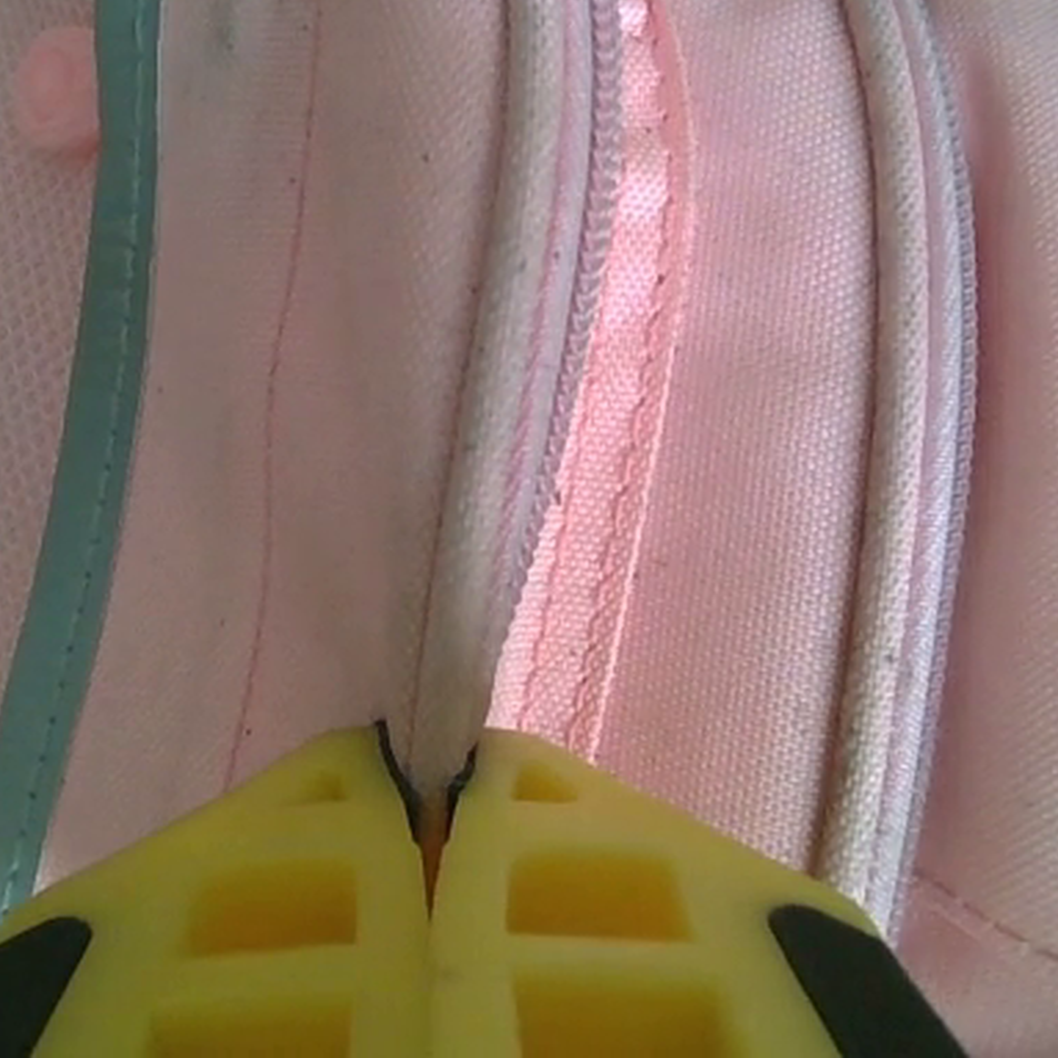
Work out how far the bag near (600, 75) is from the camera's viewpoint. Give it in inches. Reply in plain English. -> Seen from the camera, the bag near (600, 75) lies at a depth of 3.8 inches.
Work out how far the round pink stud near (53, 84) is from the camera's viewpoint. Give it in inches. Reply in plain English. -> Seen from the camera, the round pink stud near (53, 84) lies at a depth of 4.5 inches.
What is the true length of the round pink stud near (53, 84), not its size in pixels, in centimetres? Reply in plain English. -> The true length of the round pink stud near (53, 84), not its pixel size, is 1.3 centimetres.
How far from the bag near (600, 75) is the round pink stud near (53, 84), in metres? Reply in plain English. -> The real-world distance between the round pink stud near (53, 84) and the bag near (600, 75) is approximately 0.058 metres.
